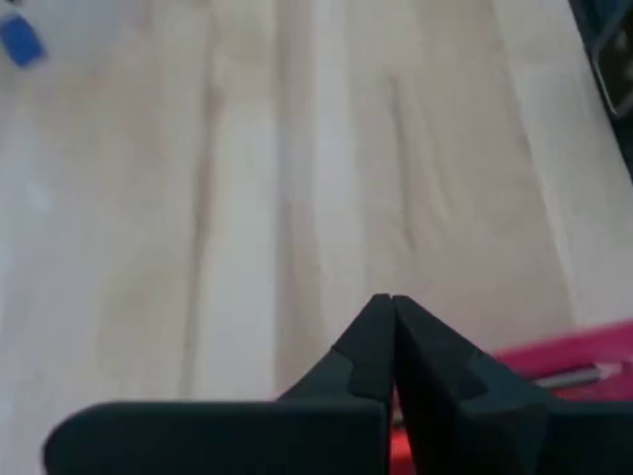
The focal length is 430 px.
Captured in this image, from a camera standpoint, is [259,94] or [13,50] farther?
[13,50]

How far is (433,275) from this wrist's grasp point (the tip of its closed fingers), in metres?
0.105

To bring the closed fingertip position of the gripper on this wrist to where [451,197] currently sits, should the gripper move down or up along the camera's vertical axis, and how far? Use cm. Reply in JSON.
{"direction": "up", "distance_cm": 4.1}

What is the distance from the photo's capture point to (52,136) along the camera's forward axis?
11.67 inches

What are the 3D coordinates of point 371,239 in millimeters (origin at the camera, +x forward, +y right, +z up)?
(220, 29, -1)

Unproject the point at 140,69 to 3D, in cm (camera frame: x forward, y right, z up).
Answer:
(30.3, -12.0, 11.5)

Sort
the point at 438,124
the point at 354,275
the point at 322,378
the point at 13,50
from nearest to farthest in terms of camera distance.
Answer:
the point at 322,378, the point at 354,275, the point at 438,124, the point at 13,50

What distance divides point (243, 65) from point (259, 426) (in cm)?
28.2

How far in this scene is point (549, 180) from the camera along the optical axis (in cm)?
21.0

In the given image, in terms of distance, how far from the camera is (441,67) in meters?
0.250

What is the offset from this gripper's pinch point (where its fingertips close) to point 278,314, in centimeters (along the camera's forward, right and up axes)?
(10.8, -3.8, -1.9)

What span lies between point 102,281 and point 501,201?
0.721 feet

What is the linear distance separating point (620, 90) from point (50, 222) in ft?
1.061

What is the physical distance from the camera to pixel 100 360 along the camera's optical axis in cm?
22.8

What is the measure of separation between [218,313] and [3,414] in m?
0.120

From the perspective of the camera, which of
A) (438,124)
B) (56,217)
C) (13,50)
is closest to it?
(438,124)

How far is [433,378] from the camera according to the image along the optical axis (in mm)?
67

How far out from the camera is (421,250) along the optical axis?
212 millimetres

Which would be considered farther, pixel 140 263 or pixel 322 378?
pixel 140 263

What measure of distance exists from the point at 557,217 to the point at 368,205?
0.095 metres

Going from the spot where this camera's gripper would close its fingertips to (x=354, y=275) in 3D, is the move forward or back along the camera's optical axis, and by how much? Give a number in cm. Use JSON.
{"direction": "forward", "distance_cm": 10.7}

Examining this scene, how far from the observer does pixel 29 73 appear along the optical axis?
1.065ft

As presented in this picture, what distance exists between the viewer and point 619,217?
19.5 centimetres

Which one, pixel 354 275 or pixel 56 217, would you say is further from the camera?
pixel 56 217

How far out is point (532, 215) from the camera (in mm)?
205

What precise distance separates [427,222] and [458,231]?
16mm

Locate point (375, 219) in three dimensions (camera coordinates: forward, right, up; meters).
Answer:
(0.223, 0.031, 0.009)
